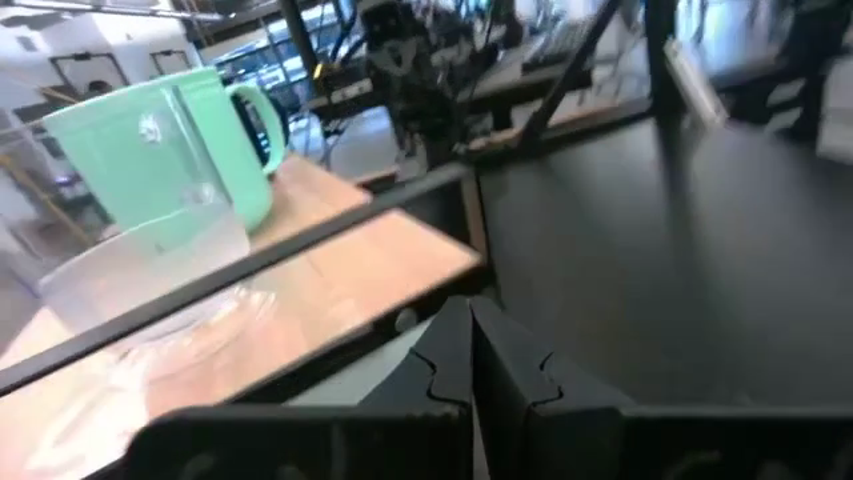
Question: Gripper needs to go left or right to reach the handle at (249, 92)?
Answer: left

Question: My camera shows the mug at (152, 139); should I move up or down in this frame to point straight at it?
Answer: up

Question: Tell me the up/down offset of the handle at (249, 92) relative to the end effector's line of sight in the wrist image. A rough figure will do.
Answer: up: 53mm

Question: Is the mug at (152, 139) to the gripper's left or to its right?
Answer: left

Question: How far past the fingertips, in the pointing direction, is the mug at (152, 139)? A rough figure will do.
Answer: 73mm

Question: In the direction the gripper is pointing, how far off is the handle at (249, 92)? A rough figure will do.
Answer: 212mm

